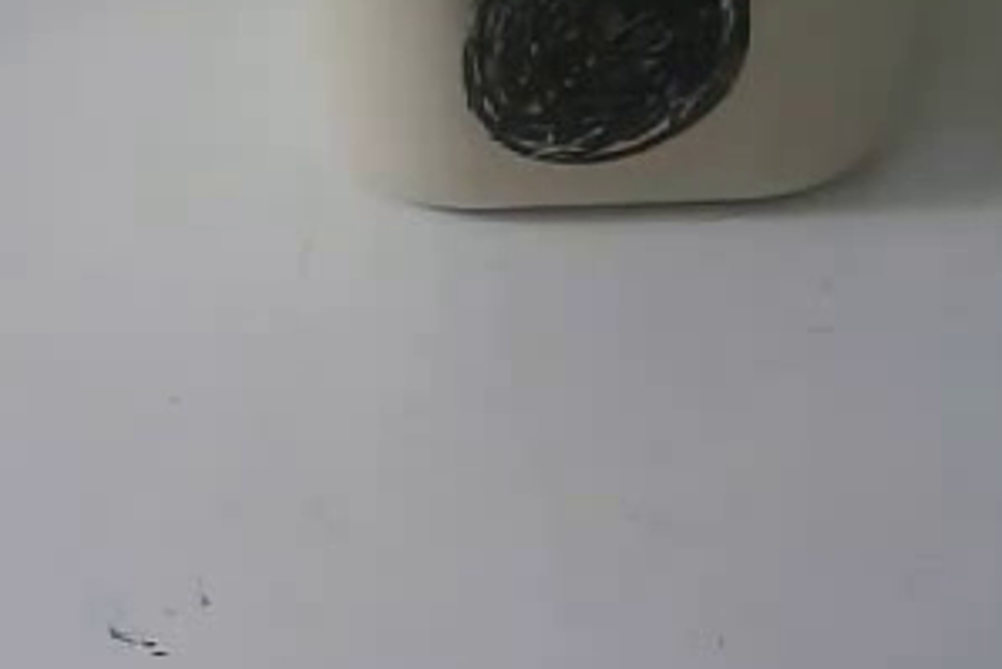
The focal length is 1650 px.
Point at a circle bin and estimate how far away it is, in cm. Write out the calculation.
Pixel: (620, 99)
Endpoints: (307, 1), (919, 1)
Apparent span = 919 - 307 = 612 px
True span: about 13.5 cm
Distance = focal length * true span / apparent span = 1650 * 13.5 / 612 = 36.4 cm
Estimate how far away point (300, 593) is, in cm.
31.1
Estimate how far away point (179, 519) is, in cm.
33.0
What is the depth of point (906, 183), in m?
0.411
